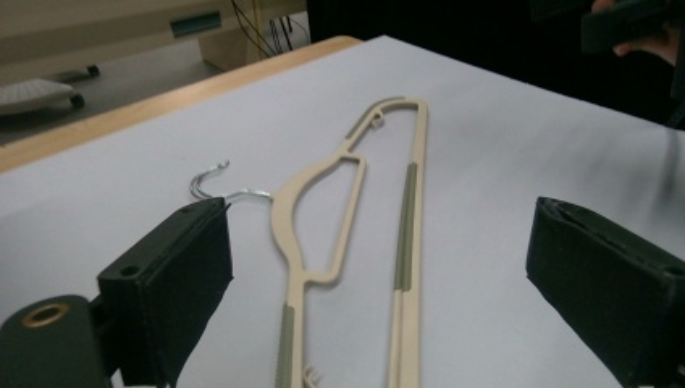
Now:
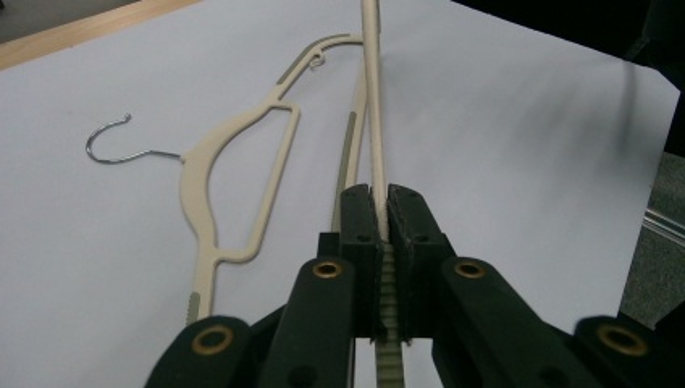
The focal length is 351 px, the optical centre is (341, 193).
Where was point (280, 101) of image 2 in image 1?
[349, 152]
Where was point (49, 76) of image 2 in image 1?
[164, 130]
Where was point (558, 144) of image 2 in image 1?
[600, 197]
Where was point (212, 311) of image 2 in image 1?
[305, 325]
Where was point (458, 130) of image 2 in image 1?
[505, 182]
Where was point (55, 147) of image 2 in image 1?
[172, 185]
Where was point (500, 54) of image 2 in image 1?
[540, 117]
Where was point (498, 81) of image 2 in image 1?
[540, 141]
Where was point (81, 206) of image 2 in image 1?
hidden
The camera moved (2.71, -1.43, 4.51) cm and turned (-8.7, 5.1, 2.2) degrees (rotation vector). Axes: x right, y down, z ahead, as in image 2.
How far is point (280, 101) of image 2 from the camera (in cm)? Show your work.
In image 1: (349, 152)
Lens distortion: small
Corrected for the turn = (349, 152) rotated by (8.7, -5.1, -2.2) degrees = (315, 97)
Shift in x = 315 - 280 = 35 px
Pixels from centre = 315 - 341 = -26 px
Depth = (focal length * move right - pixels from centre * move ahead) / shift = (351 * 2.71 - (-26) * 4.51) / 35 = (951.21 - (-117.26)) / 35 = 1068.47 / 35 = 30.5 cm
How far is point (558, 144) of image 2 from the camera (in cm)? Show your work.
In image 1: (600, 197)
Lens distortion: small
Corrected for the turn = (600, 197) rotated by (8.7, -5.1, -2.2) degrees = (556, 136)
Shift in y = 136 - 144 = -8 px, too small to triangulate
Depth by eye ~ 29.4 cm
